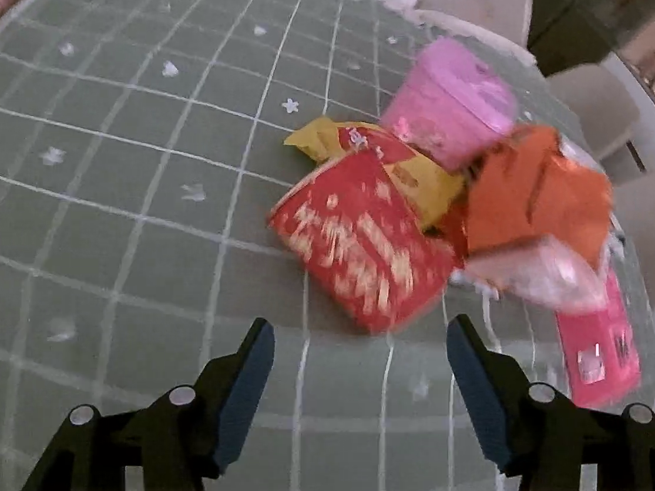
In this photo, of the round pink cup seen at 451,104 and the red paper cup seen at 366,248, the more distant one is the round pink cup.
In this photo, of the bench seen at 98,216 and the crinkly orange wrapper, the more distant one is the crinkly orange wrapper.
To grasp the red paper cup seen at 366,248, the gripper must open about 8.4 centimetres.
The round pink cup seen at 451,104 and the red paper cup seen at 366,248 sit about 12.5 centimetres from each other.
